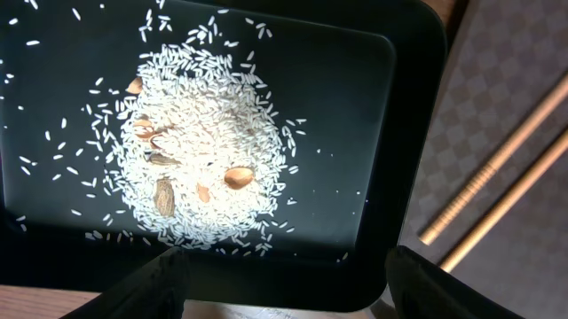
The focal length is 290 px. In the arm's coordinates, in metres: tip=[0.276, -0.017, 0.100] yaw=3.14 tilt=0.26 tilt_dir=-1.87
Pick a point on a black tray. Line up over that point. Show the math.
Black tray: pixel (371, 58)
Spot straight below the gripper: (272, 177)
Error right in the picture: about 0.064 m
Error up in the picture: about 0.080 m
Picture right, in the arm's axes = (cos(yaw), sin(yaw)) = (cos(3.14), sin(3.14)) = (-1.000, 0.002)
Picture up, in the arm's axes = (-sin(yaw), cos(yaw)) = (-0.002, -1.000)
Move = error right * picture right + error up * picture up = 0.064 * (-1.000, 0.002) + 0.080 * (-0.002, -1.000) = (-0.064, -0.080) m
Goal = tip + move = (0.276, -0.017) + (-0.064, -0.080) = (0.212, -0.097) m
Length of the move = sqrt((-0.064)^2 + (-0.080)^2) = 0.102 m
Lined up before moving (within 0.02 m)? 0.102 >= 0.02, so no
